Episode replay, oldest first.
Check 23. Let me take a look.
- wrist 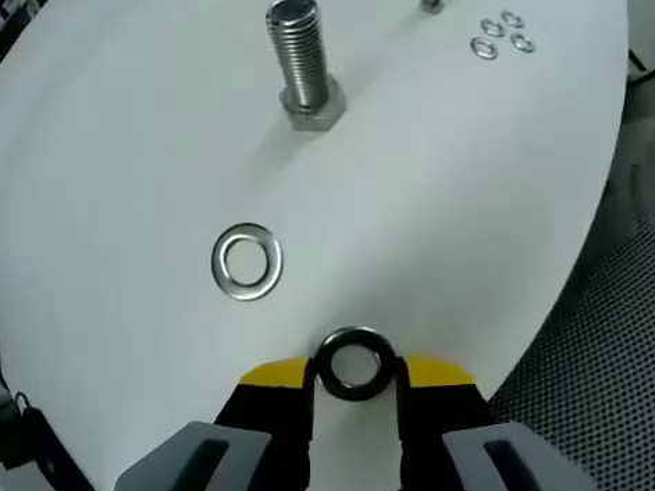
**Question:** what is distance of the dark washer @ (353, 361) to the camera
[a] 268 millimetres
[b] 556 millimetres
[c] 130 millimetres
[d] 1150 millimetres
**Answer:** c

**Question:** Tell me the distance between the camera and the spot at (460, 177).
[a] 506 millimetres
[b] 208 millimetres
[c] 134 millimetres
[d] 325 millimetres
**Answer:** c

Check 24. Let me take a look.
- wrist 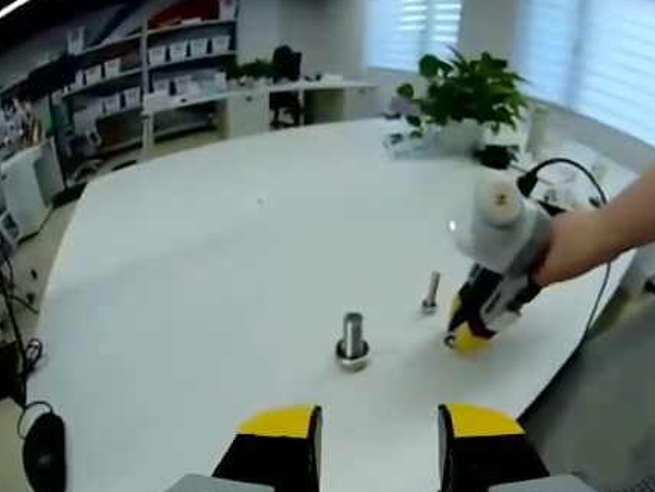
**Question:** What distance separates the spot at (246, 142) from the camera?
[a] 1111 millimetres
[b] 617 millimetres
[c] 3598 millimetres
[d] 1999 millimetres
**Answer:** a

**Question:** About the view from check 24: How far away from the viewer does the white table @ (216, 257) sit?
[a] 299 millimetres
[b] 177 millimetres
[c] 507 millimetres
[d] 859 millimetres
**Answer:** c

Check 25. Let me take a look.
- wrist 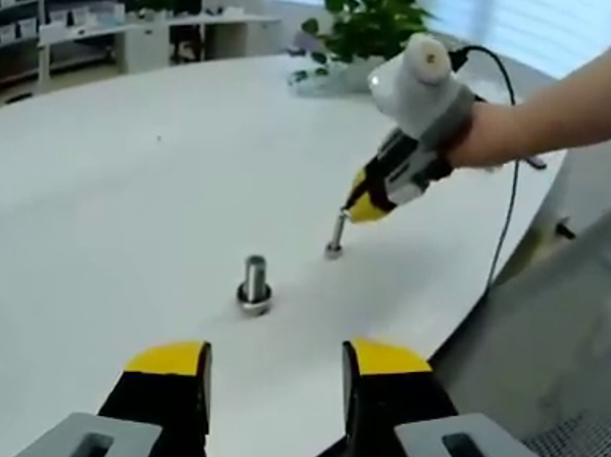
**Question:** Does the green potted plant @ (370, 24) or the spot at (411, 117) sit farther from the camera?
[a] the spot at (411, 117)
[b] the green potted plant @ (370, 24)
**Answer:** b

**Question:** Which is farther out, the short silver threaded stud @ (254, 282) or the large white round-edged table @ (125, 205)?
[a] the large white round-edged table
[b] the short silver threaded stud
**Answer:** a

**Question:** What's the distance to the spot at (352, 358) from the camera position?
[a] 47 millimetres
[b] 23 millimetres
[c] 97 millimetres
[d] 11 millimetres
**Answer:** c

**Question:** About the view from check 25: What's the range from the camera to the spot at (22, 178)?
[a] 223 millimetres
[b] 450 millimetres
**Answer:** b

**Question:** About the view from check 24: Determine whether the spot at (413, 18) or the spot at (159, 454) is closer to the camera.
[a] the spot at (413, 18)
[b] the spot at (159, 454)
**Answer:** b

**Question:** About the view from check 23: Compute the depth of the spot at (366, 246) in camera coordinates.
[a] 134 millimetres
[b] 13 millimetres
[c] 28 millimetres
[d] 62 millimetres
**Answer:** a

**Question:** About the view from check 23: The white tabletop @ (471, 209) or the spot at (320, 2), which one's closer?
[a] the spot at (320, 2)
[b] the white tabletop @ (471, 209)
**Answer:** b

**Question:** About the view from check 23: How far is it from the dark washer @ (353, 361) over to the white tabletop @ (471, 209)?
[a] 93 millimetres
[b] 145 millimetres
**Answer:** a

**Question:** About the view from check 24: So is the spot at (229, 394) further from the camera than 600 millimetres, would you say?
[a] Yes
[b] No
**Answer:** b

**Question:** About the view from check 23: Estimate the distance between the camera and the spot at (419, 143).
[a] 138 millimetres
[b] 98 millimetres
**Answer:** a

